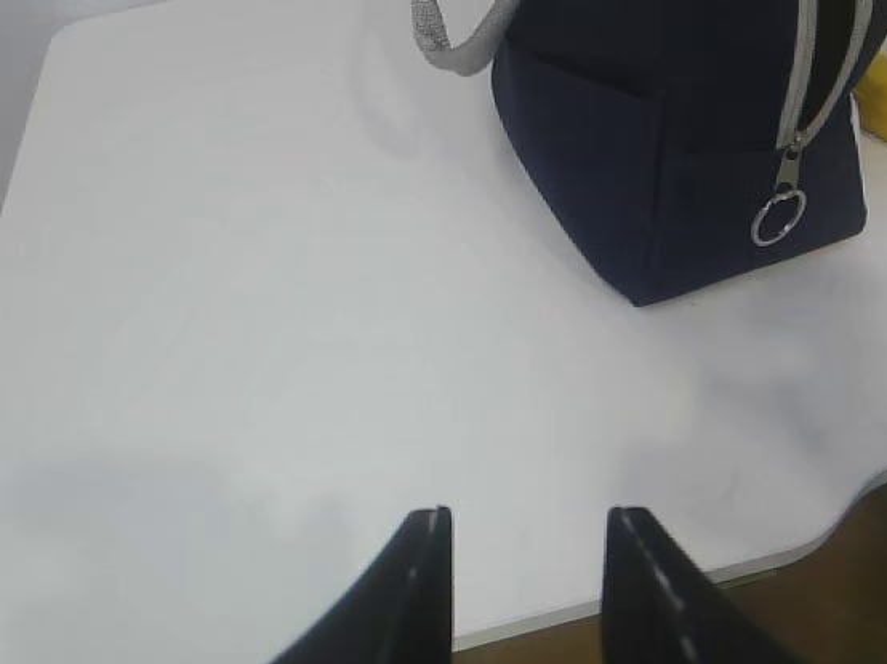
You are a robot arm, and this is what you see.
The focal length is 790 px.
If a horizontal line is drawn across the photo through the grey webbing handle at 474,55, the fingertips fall below it.
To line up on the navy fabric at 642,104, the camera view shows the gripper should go up.
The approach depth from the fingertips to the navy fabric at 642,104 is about 25.7 cm.
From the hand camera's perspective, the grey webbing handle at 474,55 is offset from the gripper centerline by 7.2 cm up.
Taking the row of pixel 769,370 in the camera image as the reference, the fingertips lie below it.
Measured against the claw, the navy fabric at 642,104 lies right.
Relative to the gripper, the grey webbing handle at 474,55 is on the left.
